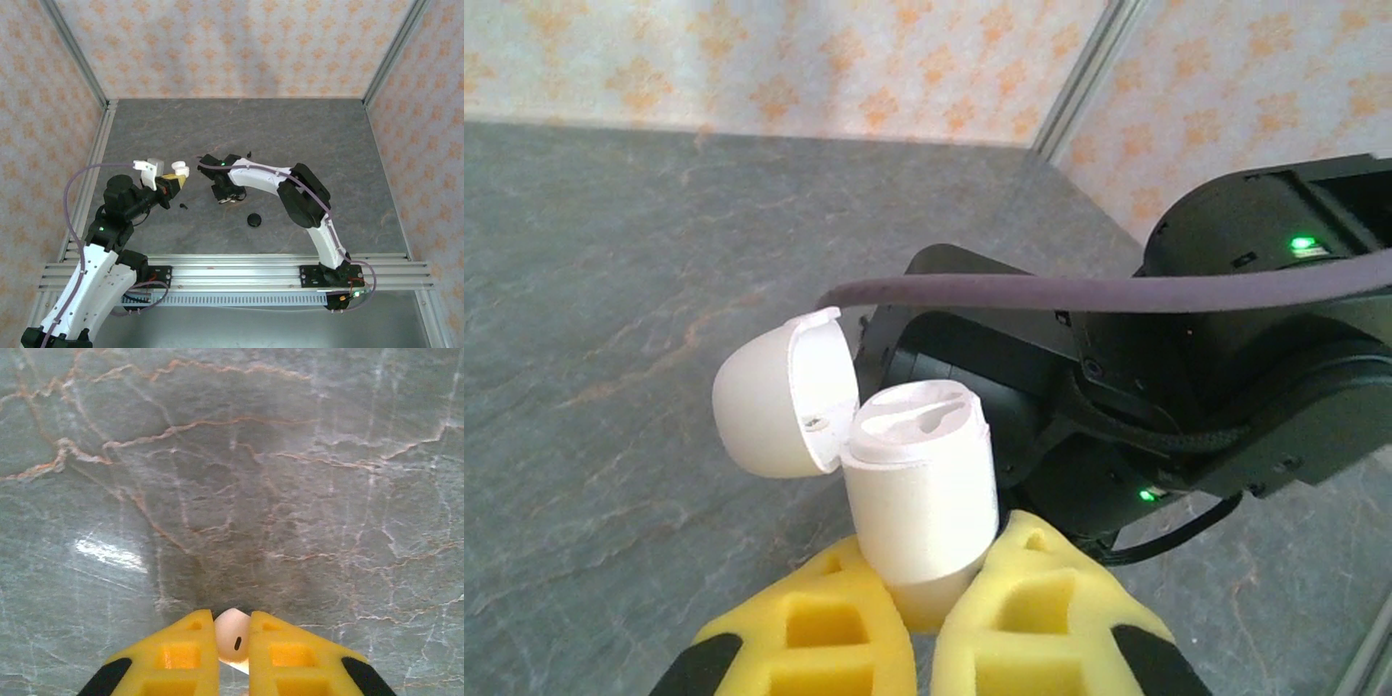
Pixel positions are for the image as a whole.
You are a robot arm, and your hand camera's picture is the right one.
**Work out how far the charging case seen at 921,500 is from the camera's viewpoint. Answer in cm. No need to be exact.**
7 cm

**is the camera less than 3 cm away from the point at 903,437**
no

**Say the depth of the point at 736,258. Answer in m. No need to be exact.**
0.48 m

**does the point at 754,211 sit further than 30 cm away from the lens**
yes

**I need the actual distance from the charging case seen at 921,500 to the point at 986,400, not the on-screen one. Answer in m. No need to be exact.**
0.10 m

